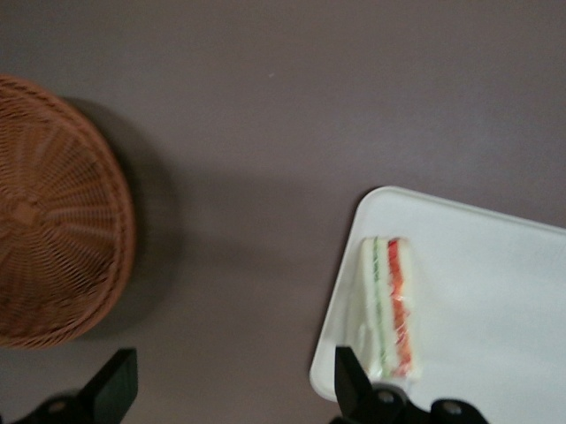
**Question:** Calculate the distance from pixel (88, 128) to pixel (526, 152). (Unit: cm)
**Answer:** 44.5

**Question:** How far back from the lens is pixel (218, 288), in cm?
**Answer:** 41.0

**Question:** depth of pixel (87, 230)
(Unit: cm)
**Answer:** 39.0

**Question:** Pixel (402, 14): more than 72 centimeters from the lens or not? (yes/no)
**Answer:** no

**Question:** Not the pixel distance, the real one: how far is pixel (87, 230) from pixel (402, 14), in cm?
**Answer:** 41.3

**Question:** pixel (178, 217) further than 20 centimeters from cam
(yes/no)
**Answer:** yes

**Question:** In this picture, how far from the camera is pixel (90, 130), in cm?
**Answer:** 33.2

